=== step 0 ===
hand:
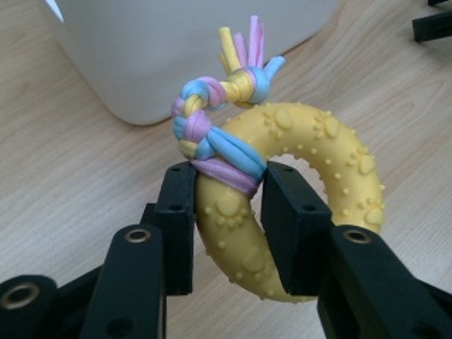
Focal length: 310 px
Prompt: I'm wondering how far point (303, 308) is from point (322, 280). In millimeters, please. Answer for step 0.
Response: 162 mm

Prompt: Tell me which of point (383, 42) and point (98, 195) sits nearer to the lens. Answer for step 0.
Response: Point (98, 195)

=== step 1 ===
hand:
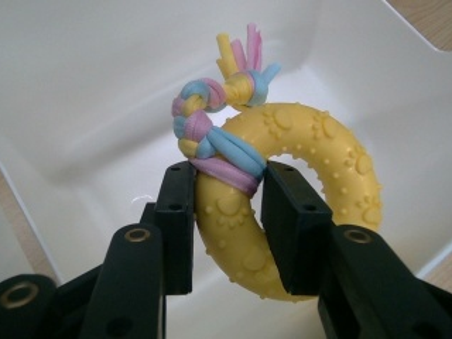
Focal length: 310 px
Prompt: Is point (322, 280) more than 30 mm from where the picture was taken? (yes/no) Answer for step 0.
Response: Yes

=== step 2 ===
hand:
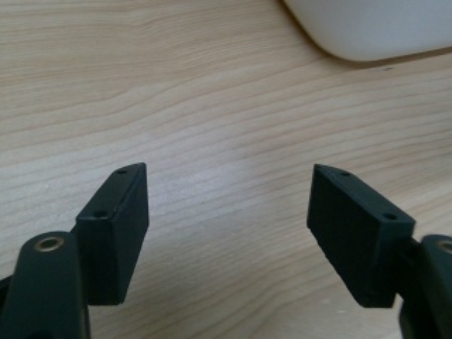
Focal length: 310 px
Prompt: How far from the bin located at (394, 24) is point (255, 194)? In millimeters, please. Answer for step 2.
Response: 127 mm

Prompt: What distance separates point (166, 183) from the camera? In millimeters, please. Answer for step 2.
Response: 139 mm

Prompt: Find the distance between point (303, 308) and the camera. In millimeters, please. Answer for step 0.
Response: 214 mm

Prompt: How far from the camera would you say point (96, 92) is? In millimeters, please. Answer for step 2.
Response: 156 mm

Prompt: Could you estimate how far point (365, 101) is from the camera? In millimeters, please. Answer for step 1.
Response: 264 mm

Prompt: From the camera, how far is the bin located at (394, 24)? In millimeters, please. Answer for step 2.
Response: 179 mm

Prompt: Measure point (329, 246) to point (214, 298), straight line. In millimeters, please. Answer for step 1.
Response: 167 mm

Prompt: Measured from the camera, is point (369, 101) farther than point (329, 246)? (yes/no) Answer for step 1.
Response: Yes

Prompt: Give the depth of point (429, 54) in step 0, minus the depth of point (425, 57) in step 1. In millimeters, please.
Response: 129 mm

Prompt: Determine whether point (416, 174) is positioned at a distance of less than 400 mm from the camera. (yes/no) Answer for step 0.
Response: Yes

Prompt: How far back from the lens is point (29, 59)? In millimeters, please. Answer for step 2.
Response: 158 mm

